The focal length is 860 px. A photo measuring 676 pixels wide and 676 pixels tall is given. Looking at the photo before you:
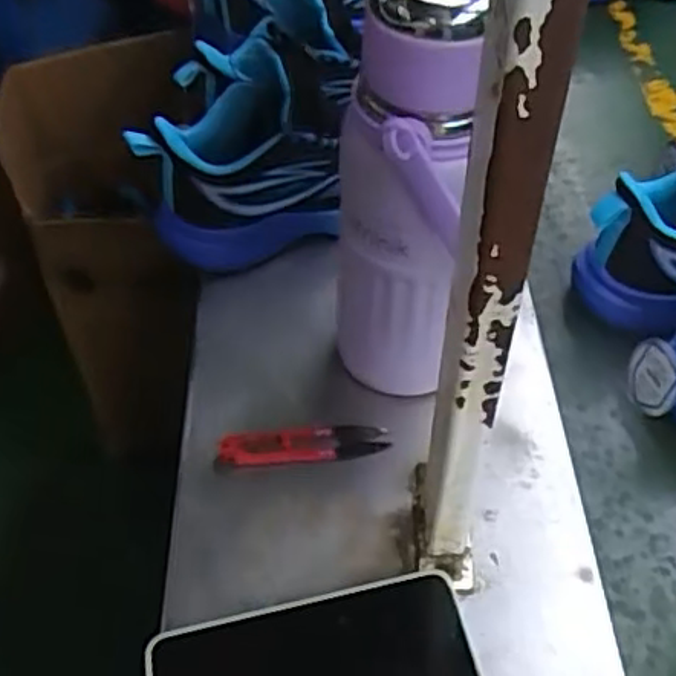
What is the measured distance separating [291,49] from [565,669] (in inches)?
16.22

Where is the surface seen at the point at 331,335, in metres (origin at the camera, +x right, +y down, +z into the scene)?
(-0.005, -0.002, 0.599)

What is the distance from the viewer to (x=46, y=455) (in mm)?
1361

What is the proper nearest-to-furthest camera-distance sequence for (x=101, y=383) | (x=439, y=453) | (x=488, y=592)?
(x=439, y=453)
(x=488, y=592)
(x=101, y=383)

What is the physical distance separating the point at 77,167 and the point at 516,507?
1021 mm

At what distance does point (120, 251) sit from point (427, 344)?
1.946 feet

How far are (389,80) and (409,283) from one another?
121mm

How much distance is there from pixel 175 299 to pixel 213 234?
1.476ft

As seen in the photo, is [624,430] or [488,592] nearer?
[488,592]

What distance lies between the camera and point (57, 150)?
4.274 ft

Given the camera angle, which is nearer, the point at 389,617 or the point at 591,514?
the point at 389,617

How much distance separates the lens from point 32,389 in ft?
4.588

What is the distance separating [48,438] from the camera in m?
1.377

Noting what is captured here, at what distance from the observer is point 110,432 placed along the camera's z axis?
50.42 inches

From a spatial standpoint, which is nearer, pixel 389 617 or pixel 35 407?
pixel 389 617

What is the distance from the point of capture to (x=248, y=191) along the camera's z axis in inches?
23.19

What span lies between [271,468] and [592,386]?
233mm

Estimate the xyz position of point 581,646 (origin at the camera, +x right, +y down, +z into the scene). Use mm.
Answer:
(127, 160, 443)

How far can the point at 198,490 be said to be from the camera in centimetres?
51.9

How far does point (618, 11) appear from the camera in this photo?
36.15 inches

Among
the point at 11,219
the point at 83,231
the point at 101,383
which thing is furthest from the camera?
the point at 11,219

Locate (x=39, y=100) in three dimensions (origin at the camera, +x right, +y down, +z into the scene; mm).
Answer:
(-441, -351, 1266)

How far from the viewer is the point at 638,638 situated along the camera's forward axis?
47.0 centimetres
